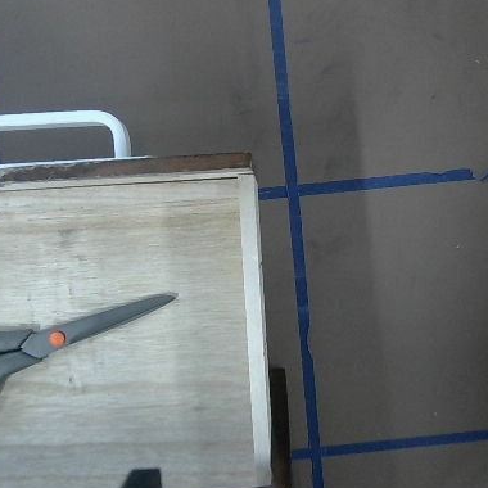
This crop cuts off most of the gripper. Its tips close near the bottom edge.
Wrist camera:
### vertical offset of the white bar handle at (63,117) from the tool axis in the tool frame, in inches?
Up 4.9 inches.

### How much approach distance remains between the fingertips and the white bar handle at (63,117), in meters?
0.211 meters.

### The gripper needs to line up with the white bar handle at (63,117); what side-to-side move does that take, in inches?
Left 6.0 inches.

